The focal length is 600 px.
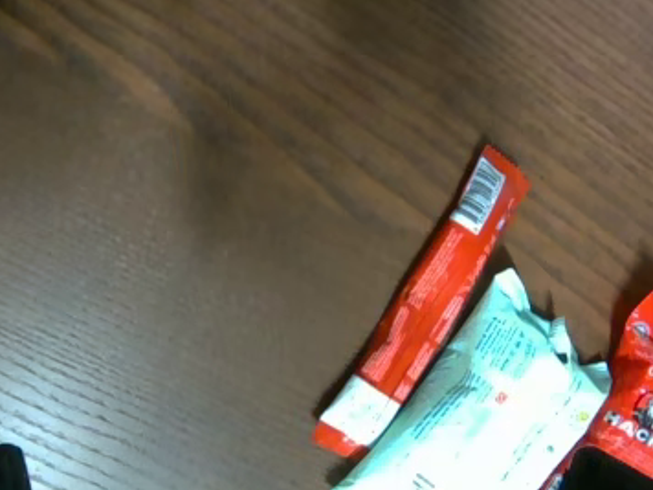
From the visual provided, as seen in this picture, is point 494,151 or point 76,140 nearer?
point 76,140

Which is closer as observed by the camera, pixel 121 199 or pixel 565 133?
pixel 121 199

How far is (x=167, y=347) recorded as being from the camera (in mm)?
252

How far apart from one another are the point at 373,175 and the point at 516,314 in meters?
0.089

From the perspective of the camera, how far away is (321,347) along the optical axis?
0.269 metres

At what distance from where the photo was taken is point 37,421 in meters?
0.239

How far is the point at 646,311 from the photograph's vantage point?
0.288 meters

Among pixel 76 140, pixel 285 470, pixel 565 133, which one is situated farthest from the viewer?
pixel 565 133

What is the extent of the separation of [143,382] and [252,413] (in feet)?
0.162

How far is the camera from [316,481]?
0.269 m

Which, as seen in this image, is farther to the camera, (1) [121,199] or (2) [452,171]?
(2) [452,171]

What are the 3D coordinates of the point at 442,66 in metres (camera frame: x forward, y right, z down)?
(0.282, 0.053, -0.082)

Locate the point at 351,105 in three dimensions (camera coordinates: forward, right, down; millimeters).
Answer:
(271, 10, -62)

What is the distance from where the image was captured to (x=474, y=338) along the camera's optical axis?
26.5 centimetres

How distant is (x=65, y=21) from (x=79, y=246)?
0.304 ft

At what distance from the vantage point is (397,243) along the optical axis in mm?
277

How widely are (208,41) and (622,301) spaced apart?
236mm

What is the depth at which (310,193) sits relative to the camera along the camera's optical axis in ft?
0.876

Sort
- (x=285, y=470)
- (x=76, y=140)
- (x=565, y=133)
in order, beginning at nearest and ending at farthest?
1. (x=76, y=140)
2. (x=285, y=470)
3. (x=565, y=133)

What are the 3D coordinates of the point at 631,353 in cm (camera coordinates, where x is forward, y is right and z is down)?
(28.5, 14.3, 5.1)

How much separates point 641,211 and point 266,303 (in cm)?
19.5

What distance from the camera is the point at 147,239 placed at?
0.250 metres

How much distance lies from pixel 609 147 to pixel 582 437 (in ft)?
0.463
